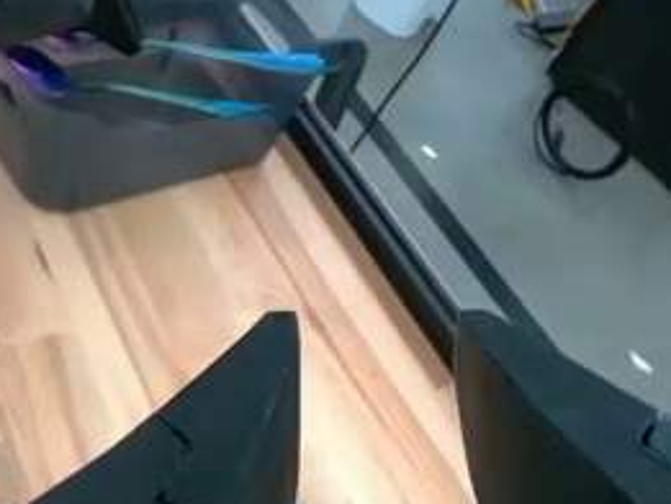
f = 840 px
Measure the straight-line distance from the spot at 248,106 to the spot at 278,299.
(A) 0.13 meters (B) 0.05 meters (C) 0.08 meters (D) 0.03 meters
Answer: A
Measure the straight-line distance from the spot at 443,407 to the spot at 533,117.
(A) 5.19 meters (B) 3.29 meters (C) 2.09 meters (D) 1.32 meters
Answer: C
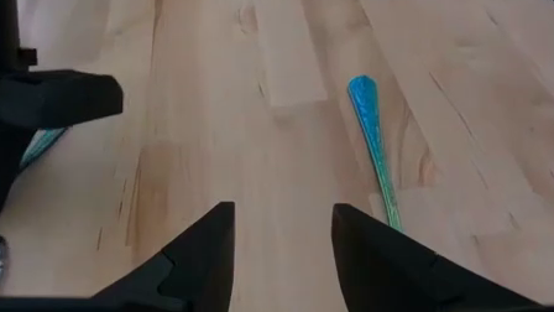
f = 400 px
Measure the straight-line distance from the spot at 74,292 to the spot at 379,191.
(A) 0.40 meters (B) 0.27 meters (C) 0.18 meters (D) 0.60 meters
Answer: C
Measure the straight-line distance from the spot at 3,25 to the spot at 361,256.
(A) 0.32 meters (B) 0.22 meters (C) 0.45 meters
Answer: B
